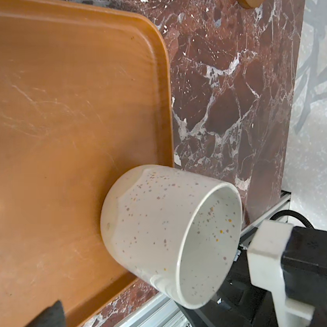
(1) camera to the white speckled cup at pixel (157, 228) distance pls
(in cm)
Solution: Around 17.0 cm.
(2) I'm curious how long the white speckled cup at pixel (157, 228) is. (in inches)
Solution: around 4.6 in
